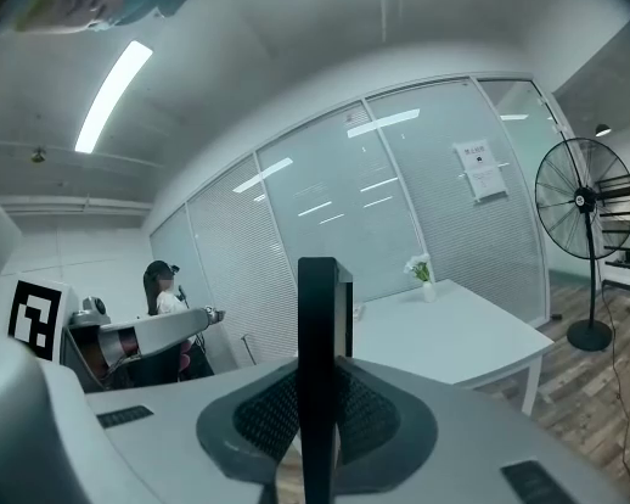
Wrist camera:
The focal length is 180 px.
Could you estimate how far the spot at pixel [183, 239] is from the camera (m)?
1.98 meters
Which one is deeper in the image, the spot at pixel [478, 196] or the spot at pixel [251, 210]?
The spot at pixel [251, 210]
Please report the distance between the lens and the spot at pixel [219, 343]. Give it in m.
1.86 meters
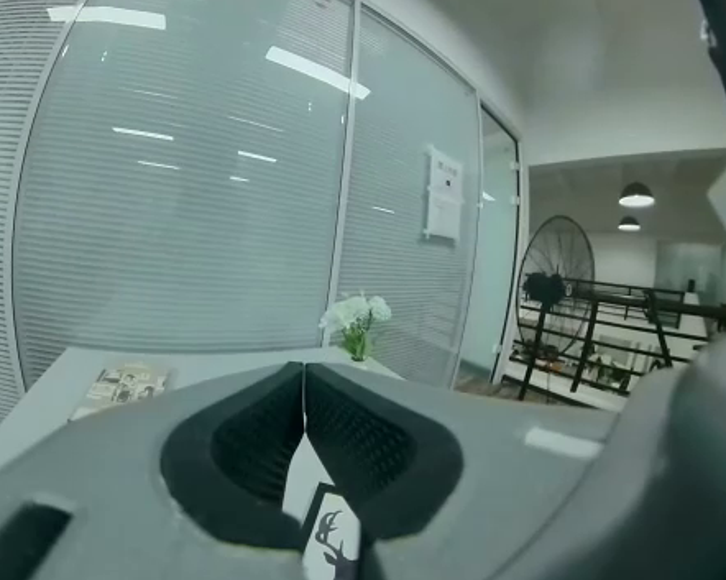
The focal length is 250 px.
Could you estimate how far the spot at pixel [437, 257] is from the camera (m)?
1.36 meters
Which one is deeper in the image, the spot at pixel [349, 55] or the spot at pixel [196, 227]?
The spot at pixel [349, 55]
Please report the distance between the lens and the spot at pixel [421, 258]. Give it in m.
1.27 meters
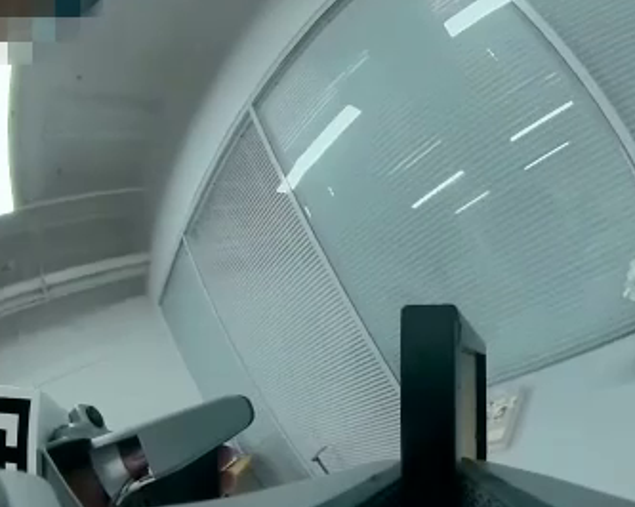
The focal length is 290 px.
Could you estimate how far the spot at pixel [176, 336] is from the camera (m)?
2.63 meters
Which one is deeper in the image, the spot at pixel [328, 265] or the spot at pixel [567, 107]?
The spot at pixel [328, 265]
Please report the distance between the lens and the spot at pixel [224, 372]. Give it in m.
2.06 meters
